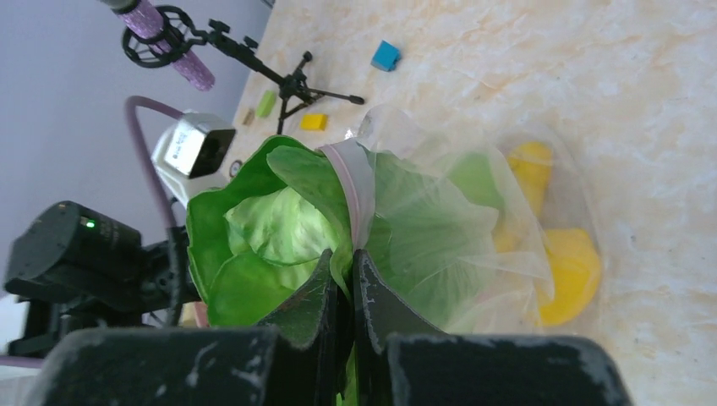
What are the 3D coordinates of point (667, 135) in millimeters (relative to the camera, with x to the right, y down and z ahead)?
(267, -60, 312)

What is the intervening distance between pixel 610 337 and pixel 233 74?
83.9cm

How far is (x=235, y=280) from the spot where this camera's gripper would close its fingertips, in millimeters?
49

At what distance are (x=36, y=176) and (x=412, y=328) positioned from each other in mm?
779

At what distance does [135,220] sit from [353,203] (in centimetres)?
75.1

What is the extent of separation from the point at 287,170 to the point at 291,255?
0.035 metres

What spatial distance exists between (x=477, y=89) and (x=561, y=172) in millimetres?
148

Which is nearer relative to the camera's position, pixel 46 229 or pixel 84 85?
pixel 46 229

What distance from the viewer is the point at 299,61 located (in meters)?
0.692

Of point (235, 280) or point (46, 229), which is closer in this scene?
point (235, 280)

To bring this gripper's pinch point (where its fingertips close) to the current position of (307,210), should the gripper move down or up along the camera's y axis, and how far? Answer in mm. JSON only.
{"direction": "up", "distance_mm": 19}

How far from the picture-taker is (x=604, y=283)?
312 mm

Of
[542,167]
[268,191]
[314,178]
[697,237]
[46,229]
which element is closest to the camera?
[314,178]

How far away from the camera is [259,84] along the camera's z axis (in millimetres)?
757

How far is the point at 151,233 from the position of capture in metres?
0.763

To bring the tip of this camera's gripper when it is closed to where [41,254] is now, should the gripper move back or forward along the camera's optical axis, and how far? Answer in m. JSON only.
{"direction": "forward", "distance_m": 0.080}

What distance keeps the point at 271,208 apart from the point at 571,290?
10.50 inches

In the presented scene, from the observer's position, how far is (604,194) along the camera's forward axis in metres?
0.330

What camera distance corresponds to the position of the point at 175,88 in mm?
751

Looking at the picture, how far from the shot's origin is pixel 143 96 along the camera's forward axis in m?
0.710

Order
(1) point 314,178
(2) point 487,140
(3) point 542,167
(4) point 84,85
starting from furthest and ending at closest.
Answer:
(4) point 84,85
(2) point 487,140
(3) point 542,167
(1) point 314,178

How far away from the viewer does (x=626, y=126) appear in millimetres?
334

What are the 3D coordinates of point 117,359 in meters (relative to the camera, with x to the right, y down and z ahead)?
(-0.021, 0.013, 0.032)

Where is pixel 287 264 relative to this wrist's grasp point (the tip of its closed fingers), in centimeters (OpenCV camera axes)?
(-2.6, 0.4, 0.2)

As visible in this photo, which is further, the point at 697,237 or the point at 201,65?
the point at 201,65

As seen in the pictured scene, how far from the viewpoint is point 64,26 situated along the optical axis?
1.997 ft

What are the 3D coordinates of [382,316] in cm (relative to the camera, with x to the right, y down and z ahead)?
(0.5, 2.5, 8.2)
